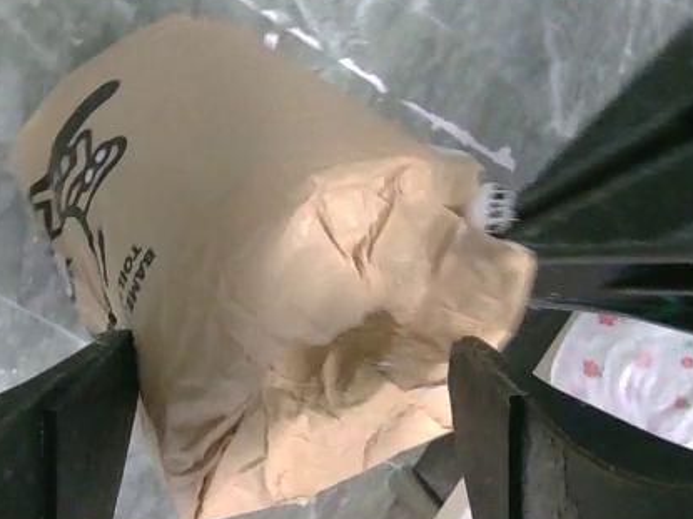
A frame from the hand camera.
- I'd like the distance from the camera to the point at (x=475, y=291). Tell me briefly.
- The point at (x=475, y=291) sits about 0.143 metres away.
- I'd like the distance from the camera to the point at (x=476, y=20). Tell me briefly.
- The point at (x=476, y=20) sits about 0.298 metres away.
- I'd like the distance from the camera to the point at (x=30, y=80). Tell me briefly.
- The point at (x=30, y=80) sits about 0.208 metres away.
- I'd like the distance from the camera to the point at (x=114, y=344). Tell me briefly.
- The point at (x=114, y=344) sits about 0.128 metres away.
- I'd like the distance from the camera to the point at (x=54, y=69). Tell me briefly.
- The point at (x=54, y=69) sits about 0.210 metres away.
